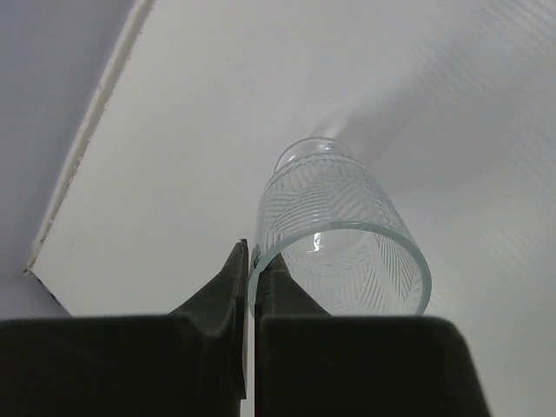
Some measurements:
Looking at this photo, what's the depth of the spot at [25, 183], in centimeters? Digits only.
35.5

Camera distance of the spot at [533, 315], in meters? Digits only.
0.228

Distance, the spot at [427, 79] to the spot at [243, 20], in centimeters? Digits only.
13.4

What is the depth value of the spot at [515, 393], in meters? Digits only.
0.250

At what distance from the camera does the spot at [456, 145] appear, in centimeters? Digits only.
21.4

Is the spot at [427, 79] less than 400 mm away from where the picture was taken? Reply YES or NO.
YES

